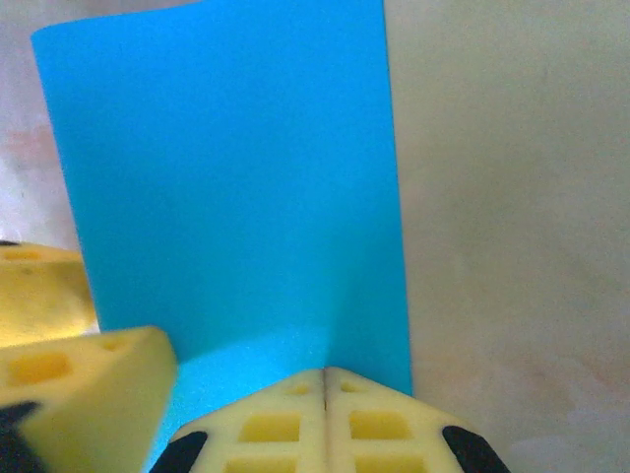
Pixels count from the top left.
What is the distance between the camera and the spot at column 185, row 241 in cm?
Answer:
9.8 centimeters.
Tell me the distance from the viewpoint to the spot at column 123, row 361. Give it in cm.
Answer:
8.2 centimeters.
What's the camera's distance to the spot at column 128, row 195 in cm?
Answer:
10.0 centimeters.
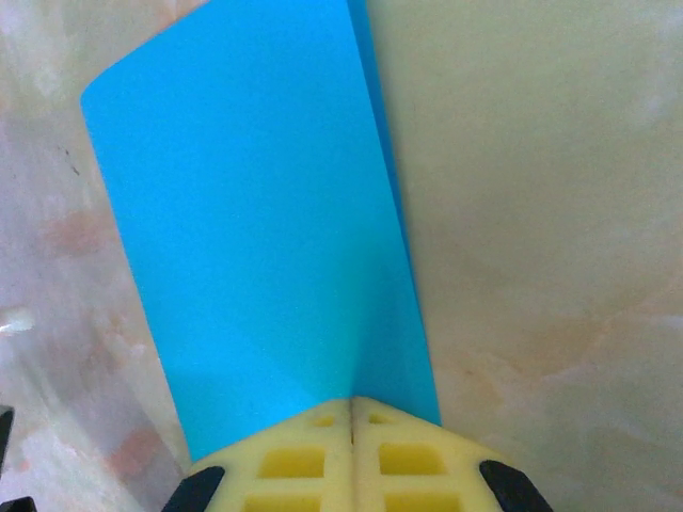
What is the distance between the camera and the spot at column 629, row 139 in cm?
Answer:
5.5 centimeters.
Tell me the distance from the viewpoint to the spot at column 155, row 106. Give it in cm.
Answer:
11.0 centimeters.
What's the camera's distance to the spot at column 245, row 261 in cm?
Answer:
10.3 centimeters.
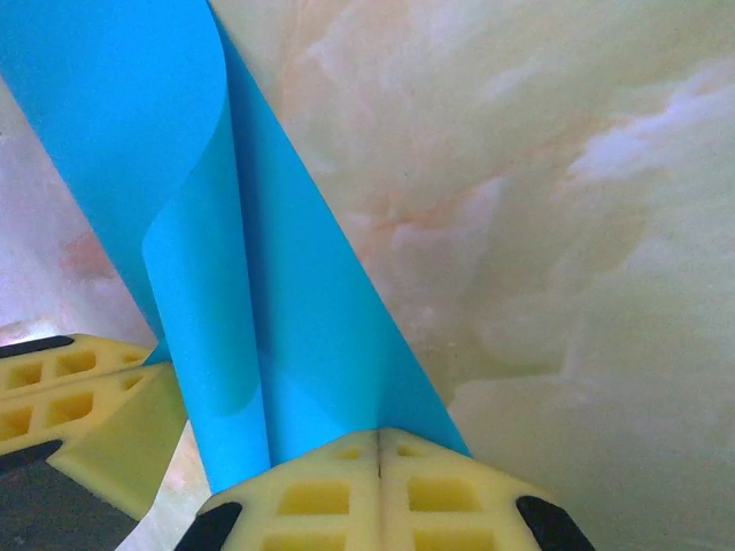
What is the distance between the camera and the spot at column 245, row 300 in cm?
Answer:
9.5 centimeters.
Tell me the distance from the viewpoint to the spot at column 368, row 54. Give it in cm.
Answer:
6.5 centimeters.
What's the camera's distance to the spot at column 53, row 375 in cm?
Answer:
12.4 centimeters.
